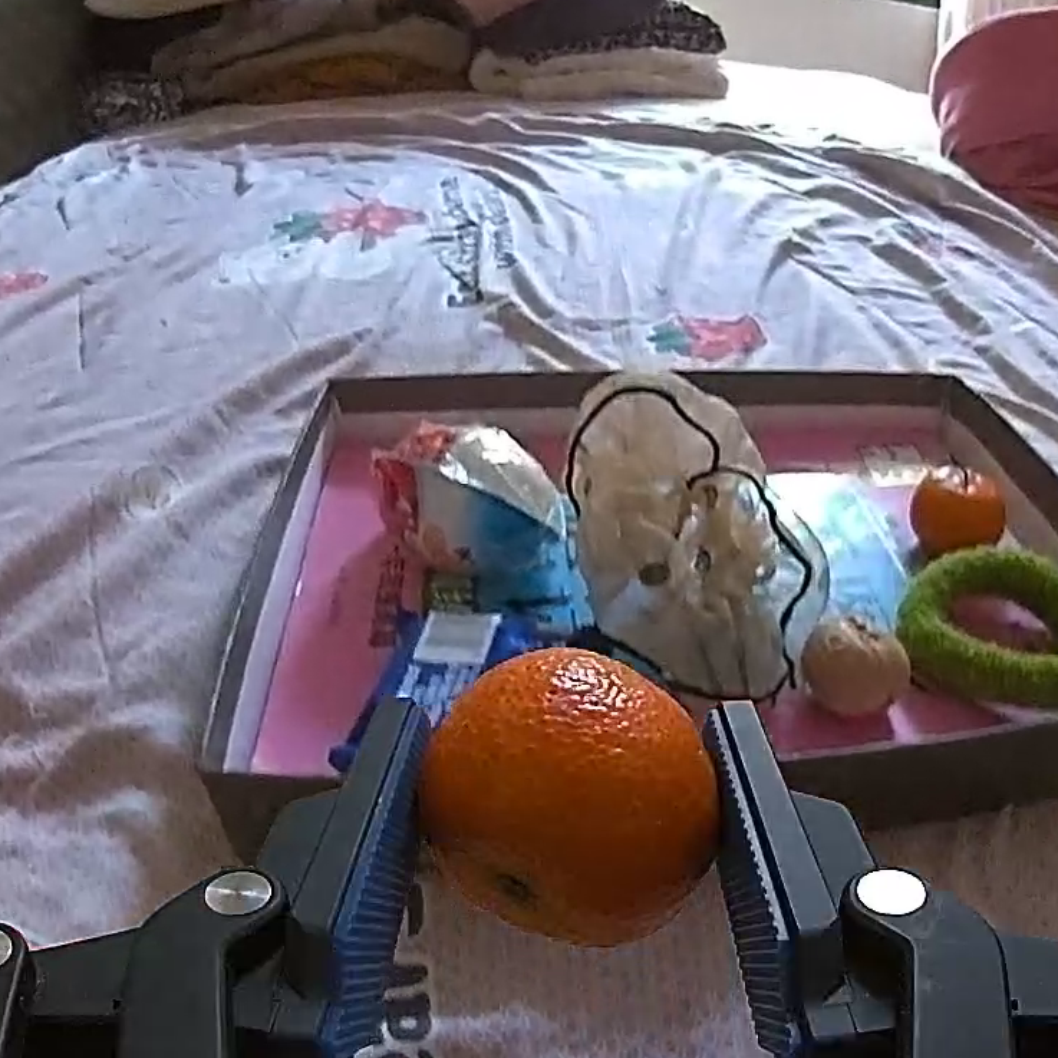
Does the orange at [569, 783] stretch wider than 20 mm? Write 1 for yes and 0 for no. 1
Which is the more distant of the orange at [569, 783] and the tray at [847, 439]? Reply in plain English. Given the orange at [569, 783] and the tray at [847, 439], the farther one from the lens is the tray.
